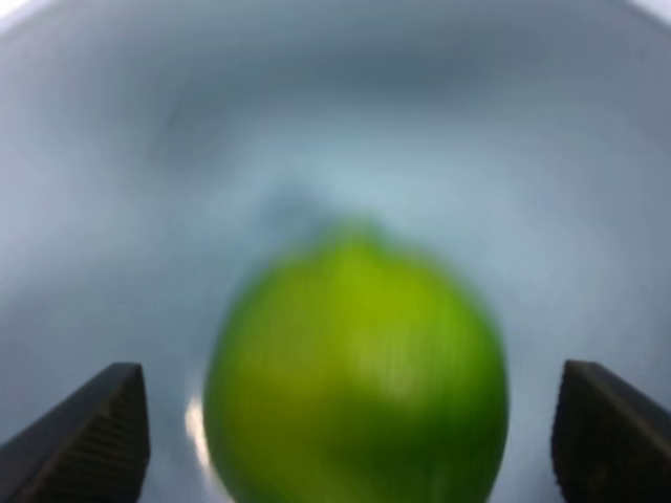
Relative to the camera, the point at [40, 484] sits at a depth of 7.9 cm.
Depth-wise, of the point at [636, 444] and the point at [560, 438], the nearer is the point at [636, 444].
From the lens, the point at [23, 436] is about 8.9 cm away.
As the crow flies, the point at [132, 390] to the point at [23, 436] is 2.4 cm.
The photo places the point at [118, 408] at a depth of 10.5 cm.
